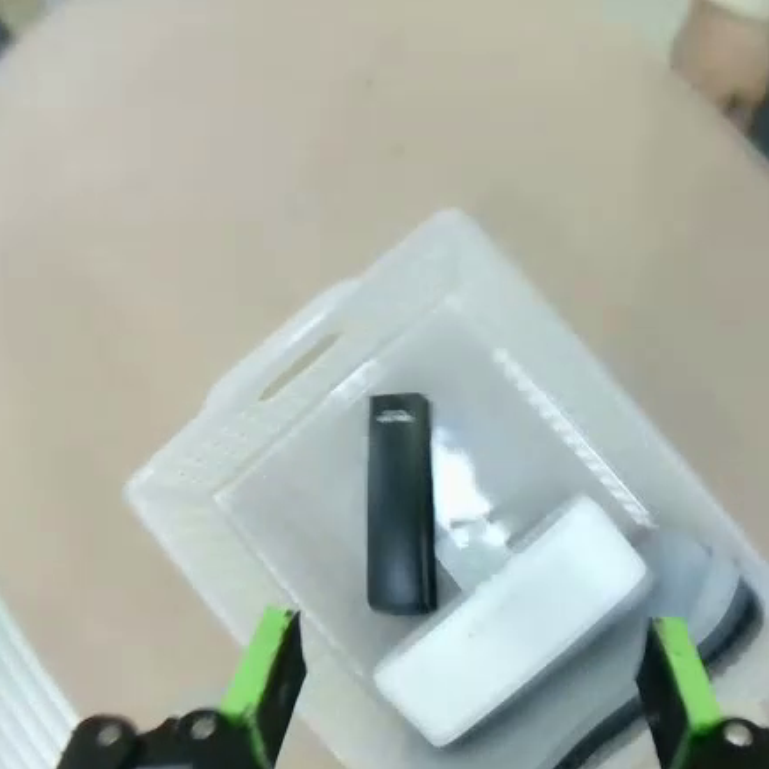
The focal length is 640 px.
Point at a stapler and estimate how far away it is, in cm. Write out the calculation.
Position in the image: (400, 502)
Edge pixels: (402, 393), (402, 616)
Apparent size = 616 − 393 = 223 px
Real size ≈ 11.3 cm
Depth = focal length × real size / apparent size = 640 × 11.3 / 223 = 32.4 cm
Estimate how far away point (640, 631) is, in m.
0.278
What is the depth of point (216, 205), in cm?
38.3
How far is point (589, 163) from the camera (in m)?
0.369
